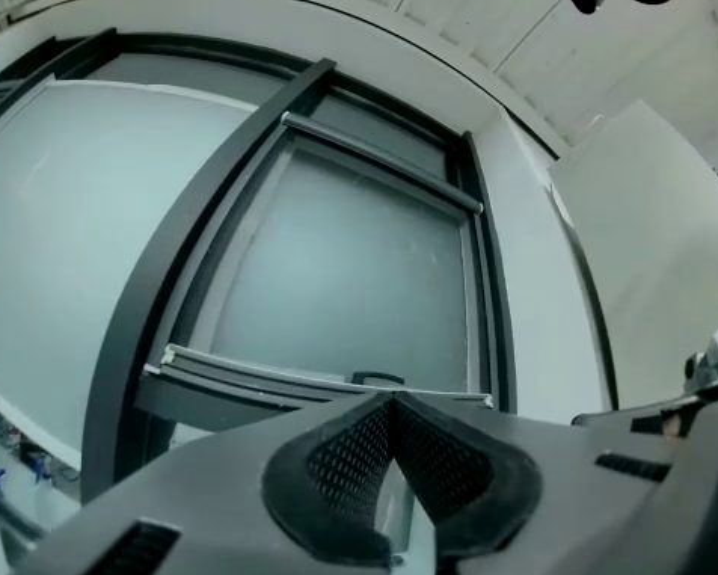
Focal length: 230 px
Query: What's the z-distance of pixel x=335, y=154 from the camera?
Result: 729 mm
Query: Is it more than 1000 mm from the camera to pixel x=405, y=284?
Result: no
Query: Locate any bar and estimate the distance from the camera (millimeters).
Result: x=316, y=382, 455 mm
